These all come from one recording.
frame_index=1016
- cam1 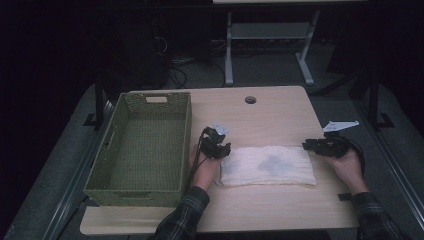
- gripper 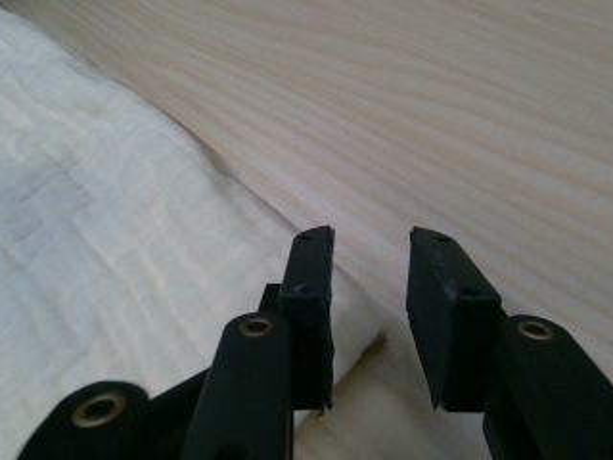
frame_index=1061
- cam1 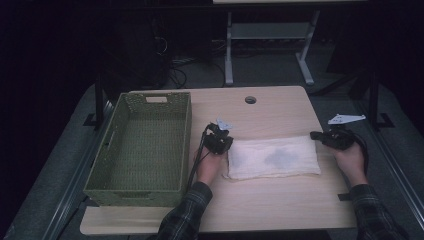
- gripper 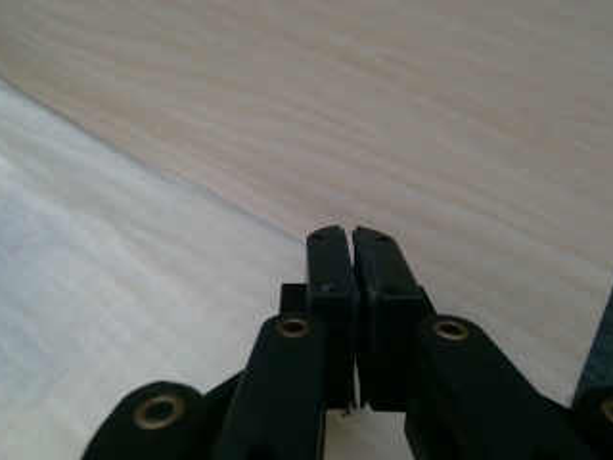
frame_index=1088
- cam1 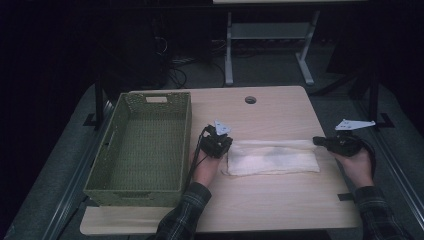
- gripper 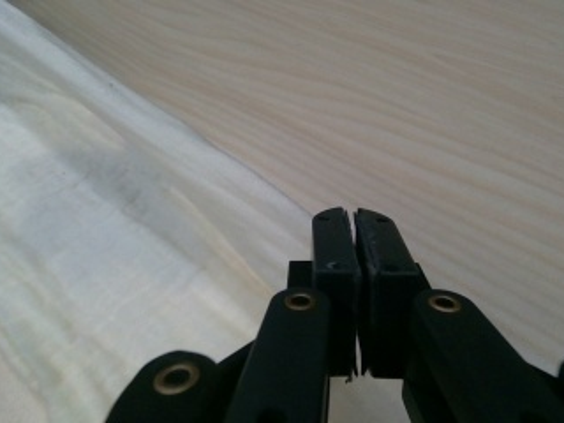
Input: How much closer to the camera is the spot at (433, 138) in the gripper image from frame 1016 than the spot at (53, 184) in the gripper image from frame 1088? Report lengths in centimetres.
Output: 4.5 cm
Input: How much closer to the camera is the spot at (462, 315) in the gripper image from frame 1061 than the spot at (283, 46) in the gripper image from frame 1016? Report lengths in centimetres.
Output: 5.8 cm
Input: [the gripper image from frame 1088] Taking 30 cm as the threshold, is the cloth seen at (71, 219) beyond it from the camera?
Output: nope
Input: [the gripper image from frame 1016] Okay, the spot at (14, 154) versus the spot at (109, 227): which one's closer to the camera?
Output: the spot at (109, 227)
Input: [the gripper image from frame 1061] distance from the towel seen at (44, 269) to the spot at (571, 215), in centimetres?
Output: 20.0 cm
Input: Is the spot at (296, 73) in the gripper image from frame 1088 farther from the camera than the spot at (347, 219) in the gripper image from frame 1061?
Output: yep
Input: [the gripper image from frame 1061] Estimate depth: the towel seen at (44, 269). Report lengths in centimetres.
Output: 15.2 cm
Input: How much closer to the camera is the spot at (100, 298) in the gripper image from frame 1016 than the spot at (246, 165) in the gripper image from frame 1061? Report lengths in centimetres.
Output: 3.5 cm
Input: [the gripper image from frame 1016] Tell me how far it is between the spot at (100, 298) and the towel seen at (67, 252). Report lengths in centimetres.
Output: 2.5 cm
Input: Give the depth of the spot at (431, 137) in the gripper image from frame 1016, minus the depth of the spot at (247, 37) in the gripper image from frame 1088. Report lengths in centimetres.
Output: -10.4 cm
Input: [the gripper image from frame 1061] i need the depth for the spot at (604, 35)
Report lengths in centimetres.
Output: 22.1 cm
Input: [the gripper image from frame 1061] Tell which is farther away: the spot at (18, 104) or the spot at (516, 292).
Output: the spot at (18, 104)
